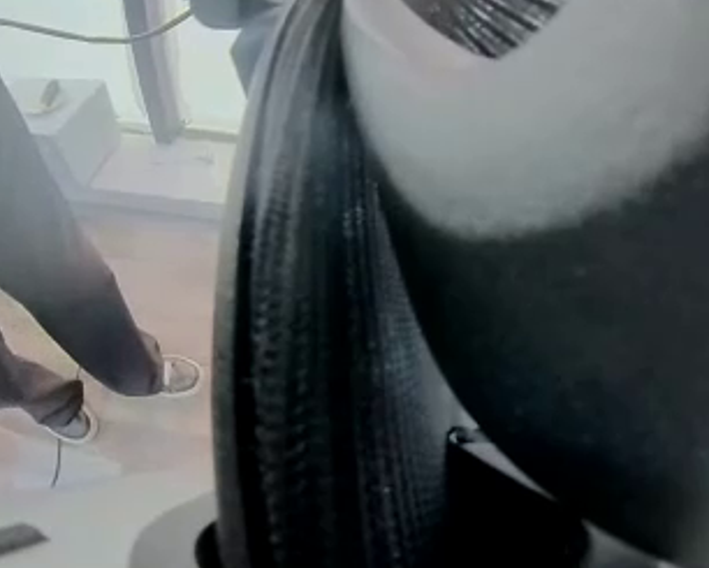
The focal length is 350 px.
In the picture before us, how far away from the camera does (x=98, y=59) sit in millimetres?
918

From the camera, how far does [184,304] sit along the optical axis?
1.043m

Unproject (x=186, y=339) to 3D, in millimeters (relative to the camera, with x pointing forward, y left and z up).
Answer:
(1004, 502, -169)

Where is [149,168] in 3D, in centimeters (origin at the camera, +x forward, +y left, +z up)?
(112.6, 73.6, 40.0)

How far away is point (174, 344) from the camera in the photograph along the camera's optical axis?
99.5 centimetres

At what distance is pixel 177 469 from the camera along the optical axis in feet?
2.712

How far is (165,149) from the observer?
1169 millimetres

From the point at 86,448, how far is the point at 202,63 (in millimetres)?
1227

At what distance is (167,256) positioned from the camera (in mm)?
1098

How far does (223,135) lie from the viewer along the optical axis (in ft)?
3.978

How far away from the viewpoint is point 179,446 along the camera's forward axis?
85.9 cm

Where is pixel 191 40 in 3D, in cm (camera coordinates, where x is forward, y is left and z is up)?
(94.8, 55.0, 78.1)

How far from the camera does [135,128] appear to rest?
1.163 metres
